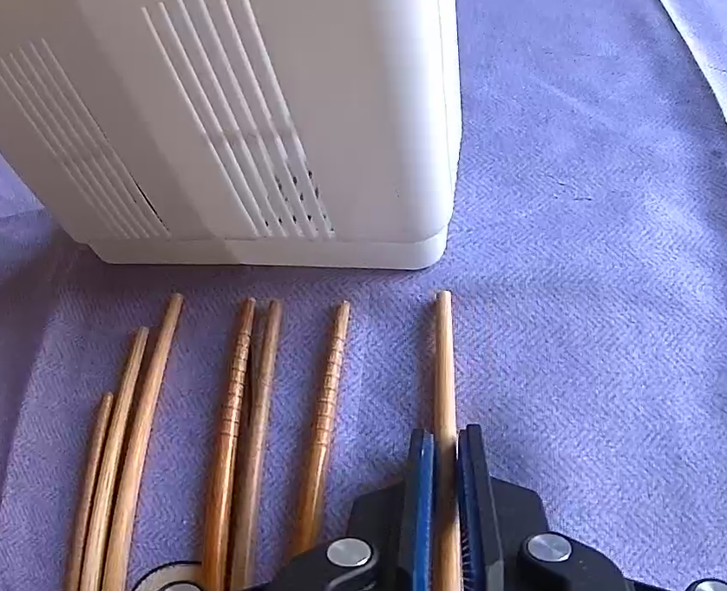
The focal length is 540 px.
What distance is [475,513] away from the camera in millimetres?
87

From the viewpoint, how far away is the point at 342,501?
12.6 centimetres

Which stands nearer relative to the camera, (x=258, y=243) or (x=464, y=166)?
(x=258, y=243)

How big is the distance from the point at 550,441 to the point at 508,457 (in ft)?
0.037

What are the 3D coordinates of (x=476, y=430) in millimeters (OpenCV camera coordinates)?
(25, 30, 113)

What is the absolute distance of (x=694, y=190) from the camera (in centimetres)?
15.6

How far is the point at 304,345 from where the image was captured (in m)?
0.153

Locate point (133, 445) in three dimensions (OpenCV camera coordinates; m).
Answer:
(-0.069, 0.043, 0.143)

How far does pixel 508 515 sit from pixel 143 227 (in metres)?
0.134

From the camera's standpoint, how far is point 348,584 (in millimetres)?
74

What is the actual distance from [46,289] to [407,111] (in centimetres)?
16.6

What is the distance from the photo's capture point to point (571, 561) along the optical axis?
70 millimetres

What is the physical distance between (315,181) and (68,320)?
0.378 feet

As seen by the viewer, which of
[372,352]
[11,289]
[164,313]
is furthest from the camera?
[11,289]

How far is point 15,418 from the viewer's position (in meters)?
0.160

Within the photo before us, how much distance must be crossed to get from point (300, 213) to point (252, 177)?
0.056 ft

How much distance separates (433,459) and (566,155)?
0.119 m

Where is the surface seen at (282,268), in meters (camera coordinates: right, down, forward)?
(-0.026, -0.009, 0.168)

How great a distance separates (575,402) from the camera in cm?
12.7

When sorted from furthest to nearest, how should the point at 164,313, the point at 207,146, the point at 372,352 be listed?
the point at 164,313 > the point at 372,352 > the point at 207,146

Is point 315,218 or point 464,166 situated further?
point 464,166

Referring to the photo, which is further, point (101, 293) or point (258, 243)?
point (101, 293)

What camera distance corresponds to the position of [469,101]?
0.648ft
